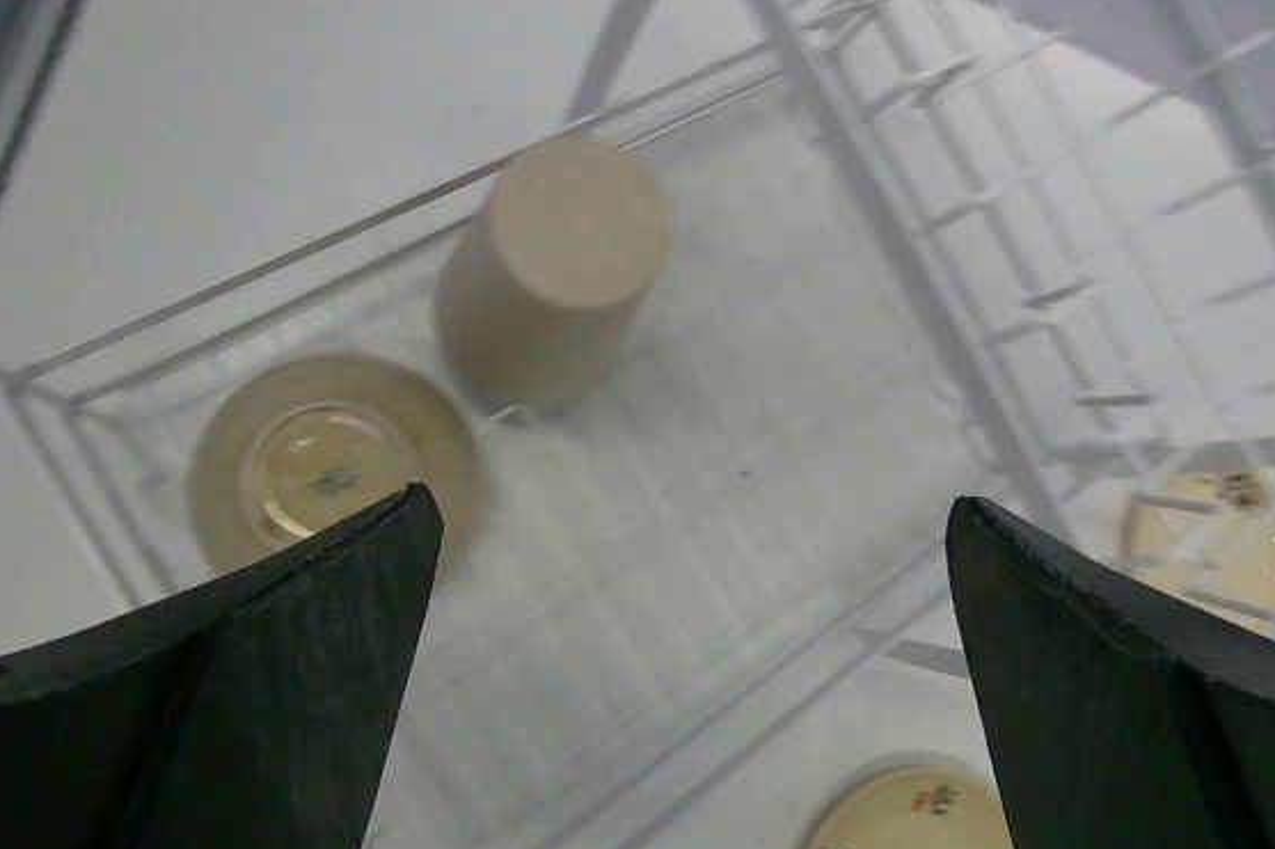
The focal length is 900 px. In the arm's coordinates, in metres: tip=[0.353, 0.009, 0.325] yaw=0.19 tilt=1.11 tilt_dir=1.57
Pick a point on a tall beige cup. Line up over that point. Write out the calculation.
Tall beige cup: pixel (548, 278)
Where the gripper would land: (488, 552)
Gap right in the picture ≈ -0.005 m, ignoring height (the point only appears right of the landing spot because of the viewpoint)
Gap up in the picture ≈ 0.084 m
Picture right, in the arm's axes = (cos(yaw), sin(yaw)) = (cos(0.19), sin(0.19)) = (0.982, 0.189)
Picture up, in the arm's axes = (-sin(yaw), cos(yaw)) = (-0.189, 0.982)
Move = gap right × picture right + gap up × picture up = -0.005 × (0.982, 0.189) + 0.084 × (-0.189, 0.982) = (-0.021, 0.082) m
Goal = tip + move = (0.353, 0.009) + (-0.021, 0.082) = (0.332, 0.091) m
Length of the move = √((-0.021)² + 0.082²) = 0.085 m
Lined up to begin with (within 0.02 m)? 0.085 ≥ 0.02, so no
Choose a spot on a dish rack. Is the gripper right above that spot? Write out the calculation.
Dish rack: pixel (919, 305)
Where the gripper would land: (488, 552)
Gap right in the picture ≈ 0.097 m
Gap up in the picture ≈ 0.071 m
Picture right, in the arm's axes = (cos(yaw), sin(yaw)) = (cos(0.19), sin(0.19)) = (0.982, 0.189)
Picture up, in the arm's axes = (-sin(yaw), cos(yaw)) = (-0.189, 0.982)
Move = gap right × picture right + gap up × picture up = 0.097 × (0.982, 0.189) + 0.071 × (-0.189, 0.982) = (0.082, 0.088) m
Goal = tip + move = (0.353, 0.009) + (0.082, 0.088) = (0.435, 0.097) m
Length of the move = √(0.082² + 0.088²) = 0.120 m
Lined up (within 0.02 m)? 0.120 ≥ 0.02, so no
